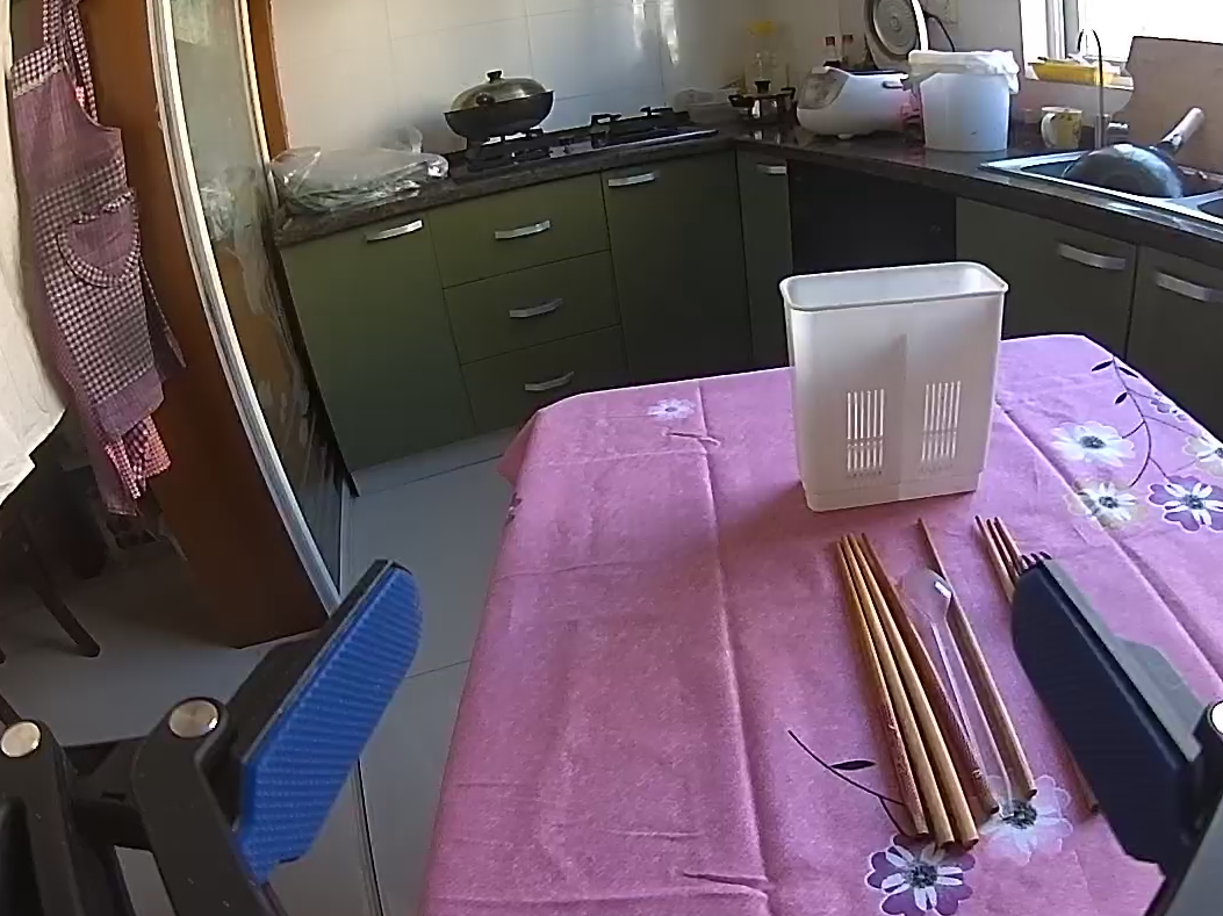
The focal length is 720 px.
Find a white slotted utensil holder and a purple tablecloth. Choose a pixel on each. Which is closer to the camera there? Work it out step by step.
White slotted utensil holder: pixel (891, 387), depth ~ 45.4 cm
Purple tablecloth: pixel (675, 657), depth ~ 38.8 cm
Comparison: 38.8 < 45.4
Answer: purple tablecloth
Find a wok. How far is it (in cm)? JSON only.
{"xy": [498, 105], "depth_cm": 177.0}
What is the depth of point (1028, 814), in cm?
26.2
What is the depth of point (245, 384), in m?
1.097
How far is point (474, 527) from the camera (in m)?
1.707
